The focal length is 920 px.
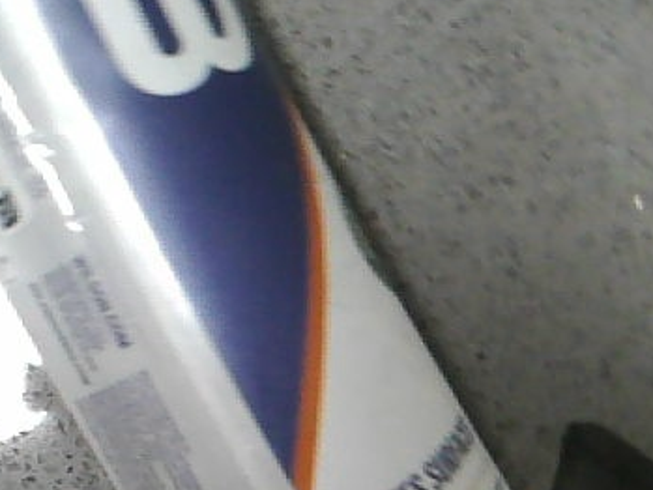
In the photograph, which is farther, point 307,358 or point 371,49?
point 371,49

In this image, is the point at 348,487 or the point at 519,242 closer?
the point at 348,487

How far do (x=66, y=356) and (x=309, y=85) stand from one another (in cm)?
10.3

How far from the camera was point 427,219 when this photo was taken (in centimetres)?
25.0

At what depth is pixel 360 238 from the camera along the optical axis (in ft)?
0.635

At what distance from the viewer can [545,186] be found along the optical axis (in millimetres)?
256

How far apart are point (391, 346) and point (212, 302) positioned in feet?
0.126

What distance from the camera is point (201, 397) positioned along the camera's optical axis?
172 mm

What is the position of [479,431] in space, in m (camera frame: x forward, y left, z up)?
(0.252, -0.041, -0.050)

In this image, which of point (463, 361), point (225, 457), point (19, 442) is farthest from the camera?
point (463, 361)

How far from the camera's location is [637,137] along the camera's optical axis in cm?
26.0

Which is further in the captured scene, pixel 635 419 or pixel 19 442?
pixel 635 419

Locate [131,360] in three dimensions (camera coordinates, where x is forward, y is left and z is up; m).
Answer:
(0.173, 0.037, -0.022)

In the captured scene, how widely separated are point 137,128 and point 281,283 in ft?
0.130

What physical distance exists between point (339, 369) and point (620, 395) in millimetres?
114

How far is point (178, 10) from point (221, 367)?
0.219ft

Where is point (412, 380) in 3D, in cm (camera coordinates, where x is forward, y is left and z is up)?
(18.5, -1.7, -2.7)

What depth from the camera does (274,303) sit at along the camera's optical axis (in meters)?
0.174

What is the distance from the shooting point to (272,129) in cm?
17.9

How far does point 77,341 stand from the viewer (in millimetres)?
176

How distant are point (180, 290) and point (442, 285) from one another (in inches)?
3.92

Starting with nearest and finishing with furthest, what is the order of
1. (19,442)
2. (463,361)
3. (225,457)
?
(225,457) < (19,442) < (463,361)

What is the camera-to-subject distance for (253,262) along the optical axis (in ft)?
0.567
